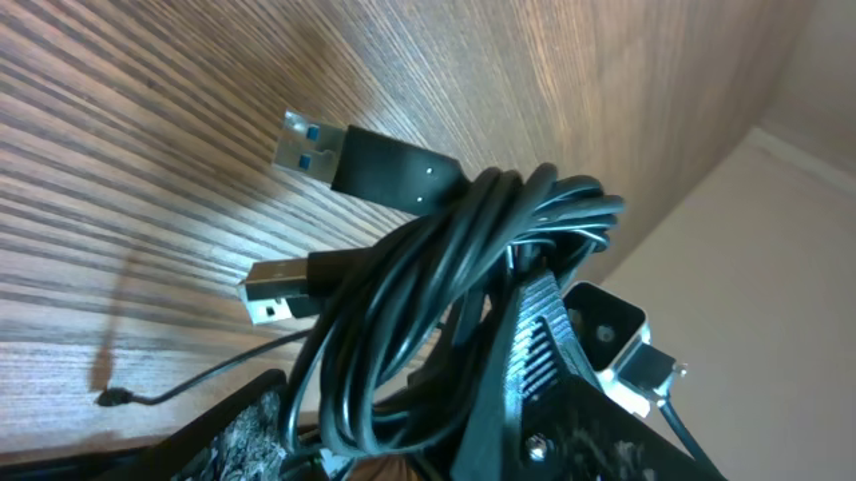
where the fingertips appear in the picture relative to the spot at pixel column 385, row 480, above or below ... above
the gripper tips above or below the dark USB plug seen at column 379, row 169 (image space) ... below
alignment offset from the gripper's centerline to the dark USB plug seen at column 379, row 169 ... left by 1 cm, up by 4 cm
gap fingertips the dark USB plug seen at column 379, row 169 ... 5 cm
